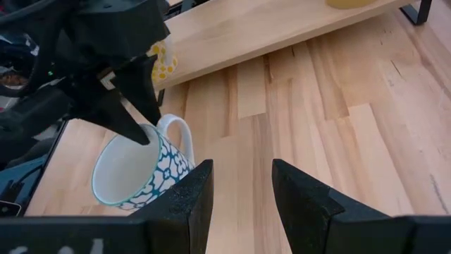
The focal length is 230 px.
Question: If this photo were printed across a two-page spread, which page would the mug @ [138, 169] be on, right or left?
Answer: Left.

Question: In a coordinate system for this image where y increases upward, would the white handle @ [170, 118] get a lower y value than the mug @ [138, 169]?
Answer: No.

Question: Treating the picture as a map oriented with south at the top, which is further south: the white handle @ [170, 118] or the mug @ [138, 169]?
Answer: The white handle.

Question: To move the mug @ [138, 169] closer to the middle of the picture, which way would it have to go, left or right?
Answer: Right.

